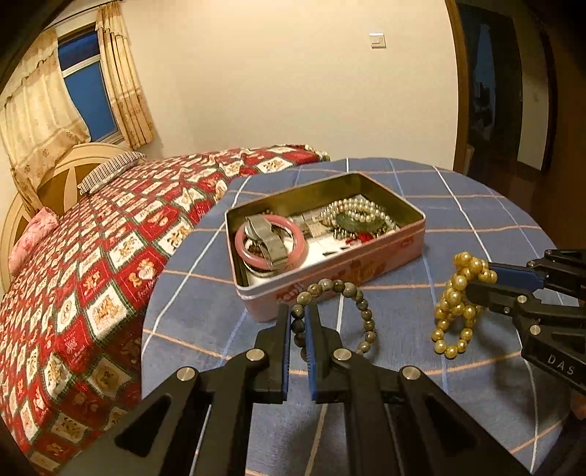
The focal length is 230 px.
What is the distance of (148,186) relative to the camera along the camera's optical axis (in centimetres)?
68.0

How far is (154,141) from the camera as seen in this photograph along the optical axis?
173.3cm

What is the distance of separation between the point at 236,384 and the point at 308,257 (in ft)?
0.65

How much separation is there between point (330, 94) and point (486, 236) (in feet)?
4.37

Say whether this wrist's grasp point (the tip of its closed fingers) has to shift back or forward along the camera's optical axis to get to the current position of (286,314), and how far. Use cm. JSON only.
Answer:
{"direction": "back", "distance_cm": 1.9}

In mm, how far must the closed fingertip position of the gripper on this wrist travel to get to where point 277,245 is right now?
94

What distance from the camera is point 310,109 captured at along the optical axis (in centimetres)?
128.0

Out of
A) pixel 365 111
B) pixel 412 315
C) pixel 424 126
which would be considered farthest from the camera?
pixel 365 111

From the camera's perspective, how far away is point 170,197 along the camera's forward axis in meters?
0.46

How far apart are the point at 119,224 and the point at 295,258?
501 millimetres

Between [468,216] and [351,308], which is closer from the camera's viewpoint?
[351,308]

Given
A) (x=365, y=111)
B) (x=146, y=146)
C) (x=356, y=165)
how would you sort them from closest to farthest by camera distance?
(x=356, y=165) → (x=365, y=111) → (x=146, y=146)

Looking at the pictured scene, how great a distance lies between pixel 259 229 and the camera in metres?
0.24

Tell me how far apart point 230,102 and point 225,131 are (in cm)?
30.5

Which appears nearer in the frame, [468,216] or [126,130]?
[468,216]

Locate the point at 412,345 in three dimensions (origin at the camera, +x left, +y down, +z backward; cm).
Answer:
(-9.5, 7.6, -15.4)

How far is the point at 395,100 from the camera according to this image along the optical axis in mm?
966

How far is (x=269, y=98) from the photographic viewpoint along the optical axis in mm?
1357

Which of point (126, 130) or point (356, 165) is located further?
point (126, 130)

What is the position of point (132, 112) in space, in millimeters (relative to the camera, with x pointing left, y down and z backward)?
(1483, -1274, -1337)

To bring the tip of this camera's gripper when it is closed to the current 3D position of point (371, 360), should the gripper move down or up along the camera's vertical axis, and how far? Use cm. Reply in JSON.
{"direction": "down", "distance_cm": 4.9}

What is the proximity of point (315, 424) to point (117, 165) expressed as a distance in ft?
6.52

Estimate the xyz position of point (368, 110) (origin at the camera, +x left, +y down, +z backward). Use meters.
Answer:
(-0.434, -0.845, -1.098)

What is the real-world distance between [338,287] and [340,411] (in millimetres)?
90

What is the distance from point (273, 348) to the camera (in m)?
0.09

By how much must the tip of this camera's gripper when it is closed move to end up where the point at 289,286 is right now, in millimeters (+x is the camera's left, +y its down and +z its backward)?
(5, -7, -52)

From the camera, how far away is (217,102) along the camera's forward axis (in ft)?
5.20
